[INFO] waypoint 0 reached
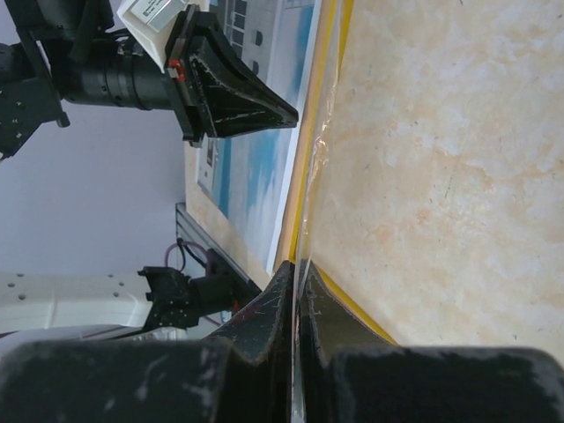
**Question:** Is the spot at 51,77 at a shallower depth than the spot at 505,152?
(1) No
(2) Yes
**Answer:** 1

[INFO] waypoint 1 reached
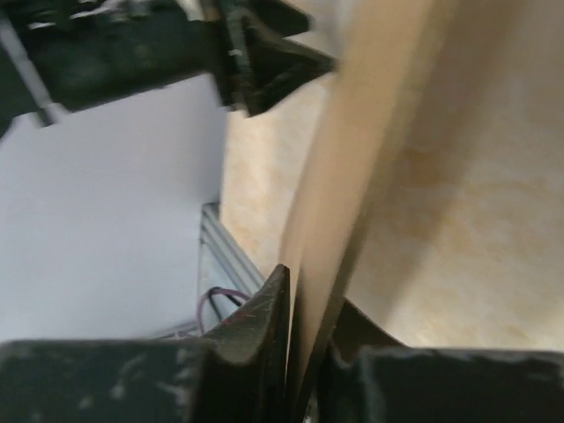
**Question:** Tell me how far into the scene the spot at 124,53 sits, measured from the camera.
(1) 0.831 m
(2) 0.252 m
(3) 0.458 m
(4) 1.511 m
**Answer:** 2

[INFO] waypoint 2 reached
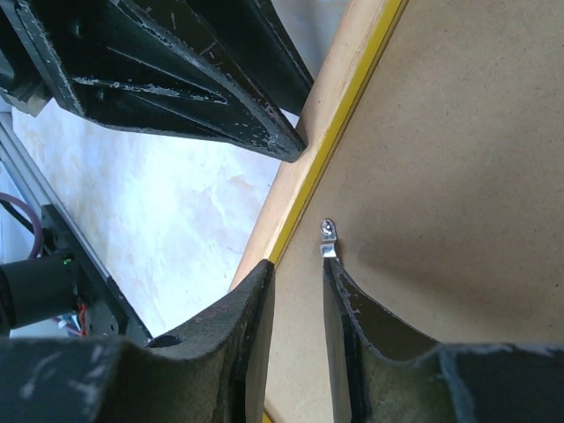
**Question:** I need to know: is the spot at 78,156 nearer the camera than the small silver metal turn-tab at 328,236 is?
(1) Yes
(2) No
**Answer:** 2

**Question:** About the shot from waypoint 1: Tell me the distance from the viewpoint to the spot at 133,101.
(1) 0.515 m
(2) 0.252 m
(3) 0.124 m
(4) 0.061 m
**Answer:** 1

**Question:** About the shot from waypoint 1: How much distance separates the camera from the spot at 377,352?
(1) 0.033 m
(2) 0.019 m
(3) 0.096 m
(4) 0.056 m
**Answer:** 1

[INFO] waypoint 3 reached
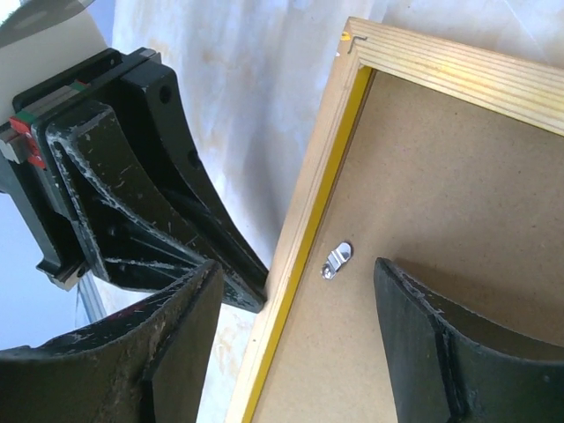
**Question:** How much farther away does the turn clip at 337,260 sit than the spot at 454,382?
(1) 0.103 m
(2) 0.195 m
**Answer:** 1

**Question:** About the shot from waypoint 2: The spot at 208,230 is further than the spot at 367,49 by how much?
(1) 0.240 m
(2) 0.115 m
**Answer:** 2

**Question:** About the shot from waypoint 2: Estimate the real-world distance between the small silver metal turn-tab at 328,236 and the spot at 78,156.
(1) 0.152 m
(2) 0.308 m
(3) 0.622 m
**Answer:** 2

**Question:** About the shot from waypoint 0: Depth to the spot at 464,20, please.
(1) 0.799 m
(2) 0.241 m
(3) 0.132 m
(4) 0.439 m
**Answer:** 2

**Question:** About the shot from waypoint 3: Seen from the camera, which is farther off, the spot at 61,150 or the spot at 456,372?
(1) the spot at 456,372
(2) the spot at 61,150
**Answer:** 2

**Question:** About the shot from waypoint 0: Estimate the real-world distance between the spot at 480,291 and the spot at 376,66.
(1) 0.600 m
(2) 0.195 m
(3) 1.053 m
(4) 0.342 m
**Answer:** 2

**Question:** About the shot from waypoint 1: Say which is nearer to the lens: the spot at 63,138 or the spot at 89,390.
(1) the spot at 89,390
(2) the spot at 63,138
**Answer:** 1

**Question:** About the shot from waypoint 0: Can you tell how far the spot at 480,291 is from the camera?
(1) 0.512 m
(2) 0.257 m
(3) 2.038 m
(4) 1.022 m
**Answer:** 2

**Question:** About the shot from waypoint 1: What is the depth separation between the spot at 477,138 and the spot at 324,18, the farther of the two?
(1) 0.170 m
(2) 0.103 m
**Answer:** 2

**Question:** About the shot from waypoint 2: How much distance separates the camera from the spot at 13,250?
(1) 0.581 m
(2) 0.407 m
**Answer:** 1

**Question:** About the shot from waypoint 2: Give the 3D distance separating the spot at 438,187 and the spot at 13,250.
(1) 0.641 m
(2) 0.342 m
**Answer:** 1

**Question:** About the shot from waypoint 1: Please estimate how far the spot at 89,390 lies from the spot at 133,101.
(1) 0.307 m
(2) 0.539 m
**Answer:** 2

